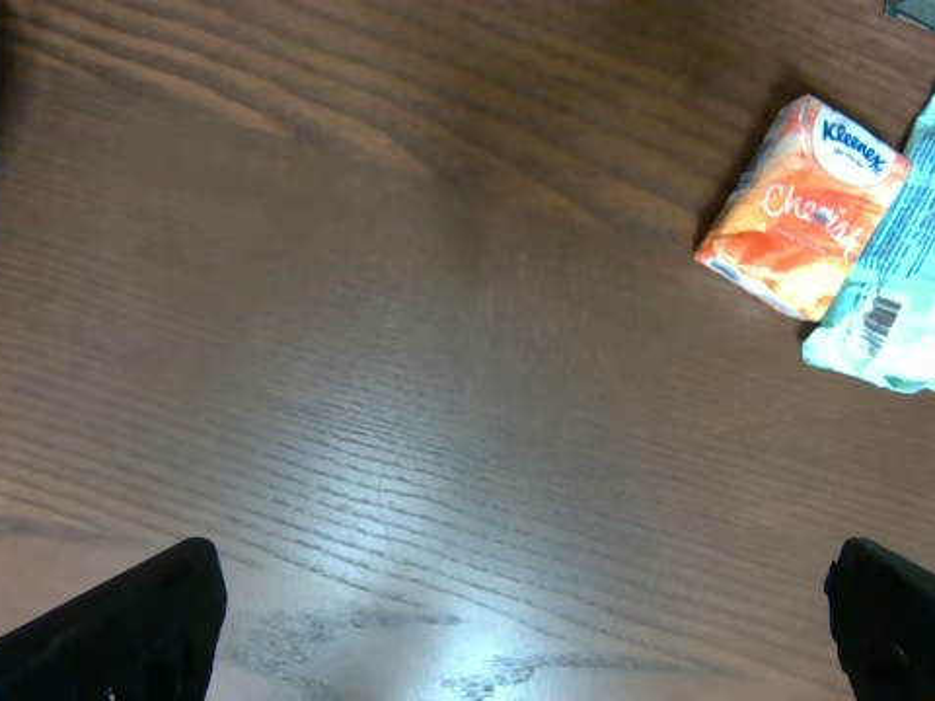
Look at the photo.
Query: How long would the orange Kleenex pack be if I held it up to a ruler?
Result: 74 mm
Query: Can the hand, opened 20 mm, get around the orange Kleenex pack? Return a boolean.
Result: false
